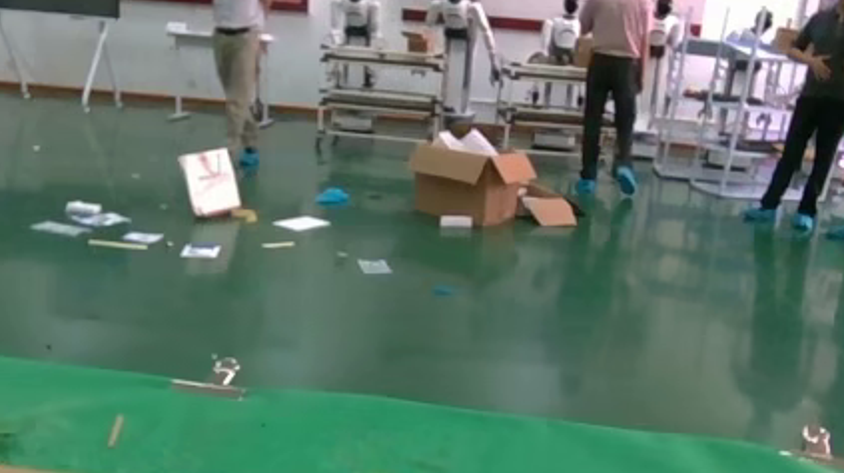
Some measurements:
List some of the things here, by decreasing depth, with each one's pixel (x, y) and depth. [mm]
1. brown cardboard box: [485, 188]; 4302 mm
2. white paper bag: [210, 176]; 4098 mm

